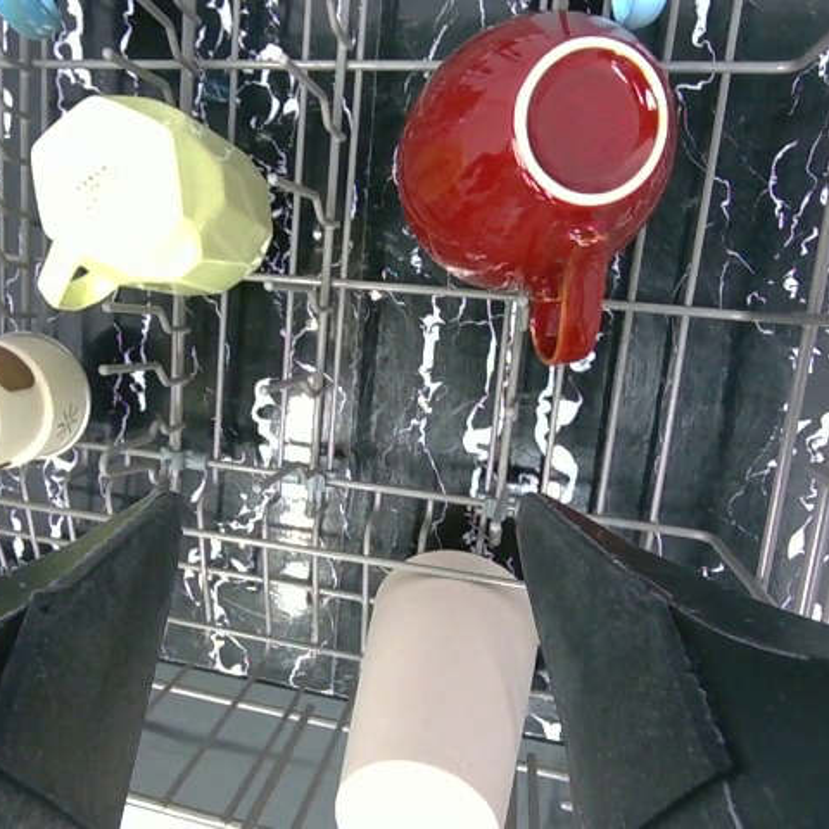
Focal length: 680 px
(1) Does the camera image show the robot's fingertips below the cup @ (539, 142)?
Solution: Yes.
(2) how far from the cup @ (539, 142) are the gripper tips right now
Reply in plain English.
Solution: The cup @ (539, 142) is 15.6 centimeters away.
